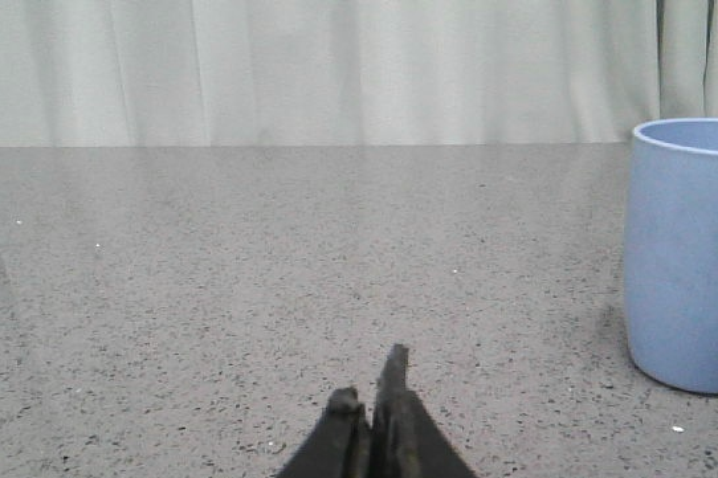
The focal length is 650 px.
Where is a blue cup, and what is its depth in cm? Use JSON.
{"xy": [713, 250], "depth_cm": 24.6}
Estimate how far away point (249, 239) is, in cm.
47.3
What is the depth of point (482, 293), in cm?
37.9
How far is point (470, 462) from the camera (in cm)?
24.1
